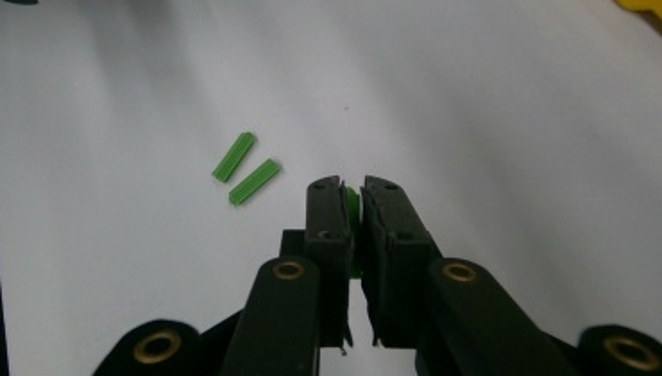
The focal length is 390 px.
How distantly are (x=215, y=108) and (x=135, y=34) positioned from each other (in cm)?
7.3

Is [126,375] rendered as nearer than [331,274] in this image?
Yes

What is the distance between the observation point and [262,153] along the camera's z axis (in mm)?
174

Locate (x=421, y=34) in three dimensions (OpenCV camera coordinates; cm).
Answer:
(4.4, -7.4, 18.9)

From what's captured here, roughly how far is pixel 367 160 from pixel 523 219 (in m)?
0.07

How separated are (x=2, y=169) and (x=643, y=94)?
0.30m

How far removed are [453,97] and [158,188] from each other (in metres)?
0.14

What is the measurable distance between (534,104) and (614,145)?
3.4 centimetres

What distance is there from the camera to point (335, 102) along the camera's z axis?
0.591 ft

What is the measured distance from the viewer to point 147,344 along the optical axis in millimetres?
54

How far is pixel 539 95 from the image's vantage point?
173mm

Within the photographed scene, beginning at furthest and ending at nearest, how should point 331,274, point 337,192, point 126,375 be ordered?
point 337,192 → point 331,274 → point 126,375

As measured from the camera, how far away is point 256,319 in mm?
57

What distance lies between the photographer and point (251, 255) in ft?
0.52

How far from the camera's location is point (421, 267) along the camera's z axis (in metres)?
0.07

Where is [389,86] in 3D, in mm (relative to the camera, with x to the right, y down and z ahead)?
(27, -47, 181)

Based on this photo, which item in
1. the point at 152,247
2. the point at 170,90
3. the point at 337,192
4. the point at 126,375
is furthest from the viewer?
the point at 170,90

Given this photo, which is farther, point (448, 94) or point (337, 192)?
point (448, 94)

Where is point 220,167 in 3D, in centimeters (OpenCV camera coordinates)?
(-4.9, -0.9, 16.9)

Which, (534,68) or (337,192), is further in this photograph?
(534,68)

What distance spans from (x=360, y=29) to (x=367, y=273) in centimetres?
14.4

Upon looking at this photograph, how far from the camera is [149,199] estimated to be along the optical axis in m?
0.17

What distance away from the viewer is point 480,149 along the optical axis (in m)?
0.17
